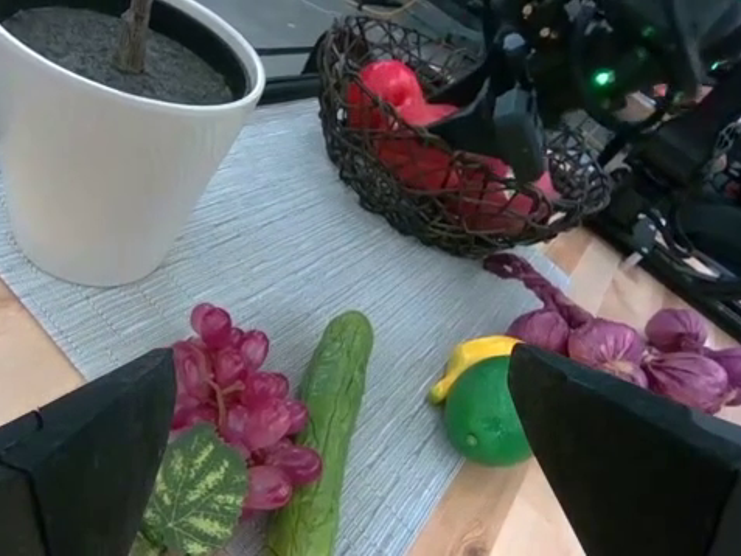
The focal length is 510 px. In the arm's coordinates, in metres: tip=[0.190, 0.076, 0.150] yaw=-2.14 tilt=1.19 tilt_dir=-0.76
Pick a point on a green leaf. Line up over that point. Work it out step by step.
Green leaf: at (201, 485)
Where the gripper would land: (194, 539)
Error right in the picture ≈ -0.001 m
Error up in the picture ≈ 0.020 m
Picture right, in the arm's axes = (cos(yaw), sin(yaw)) = (cos(-2.14), sin(-2.14)) = (-0.539, -0.842)
Picture up, in the arm's axes = (-sin(yaw), cos(yaw)) = (0.842, -0.539)
Move = error right × picture right + error up × picture up = -0.001 × (-0.539, -0.842) + 0.020 × (0.842, -0.539) = (0.017, -0.010) m
New position = tip + move = (0.190, 0.076) + (0.017, -0.010) = (0.207, 0.066) m
Length of the move = √(0.017² + (-0.010)²) = 0.01972 m
Lined up before the move (within 0.02 m)? 0.01972 < 0.02, so yes
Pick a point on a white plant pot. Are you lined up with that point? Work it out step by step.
White plant pot: at (111, 154)
Where the gripper would land: (194, 539)
Error right in the picture ≈ -0.074 m
Error up in the picture ≈ 0.131 m
Picture right, in the arm's axes = (cos(yaw), sin(yaw)) = (cos(-2.14), sin(-2.14)) = (-0.539, -0.842)
Picture up, in the arm's axes = (-sin(yaw), cos(yaw)) = (0.842, -0.539)
Move = error right × picture right + error up × picture up = -0.074 × (-0.539, -0.842) + 0.131 × (0.842, -0.539) = (0.150, -0.008) m
New position = tip + move = (0.190, 0.076) + (0.150, -0.008) = (0.340, 0.068) m
Length of the move = √(0.150² + (-0.008)²) = 0.150 m
Lined up (within 0.02 m)? 0.150 ≥ 0.02, so no
